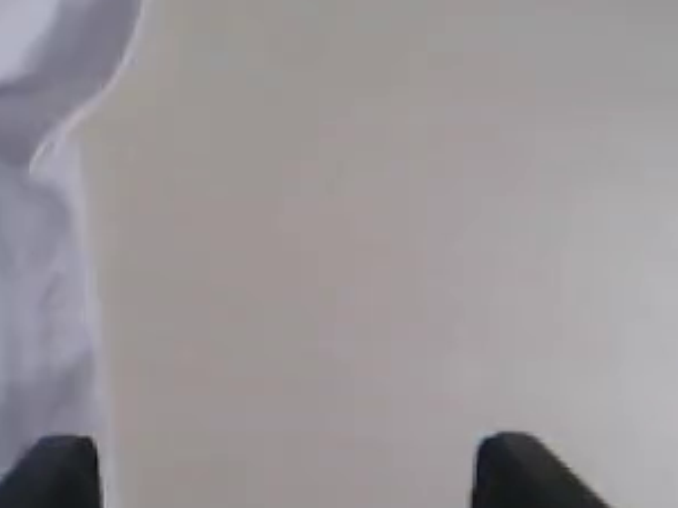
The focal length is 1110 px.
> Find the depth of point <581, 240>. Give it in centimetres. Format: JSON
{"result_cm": 31.4}
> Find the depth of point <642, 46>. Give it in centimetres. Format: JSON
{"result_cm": 31.5}
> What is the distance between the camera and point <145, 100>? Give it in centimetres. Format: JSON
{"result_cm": 26.0}
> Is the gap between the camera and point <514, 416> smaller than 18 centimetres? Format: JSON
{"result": false}
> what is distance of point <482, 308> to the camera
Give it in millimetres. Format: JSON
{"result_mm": 303}
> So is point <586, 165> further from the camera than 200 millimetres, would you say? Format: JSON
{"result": true}
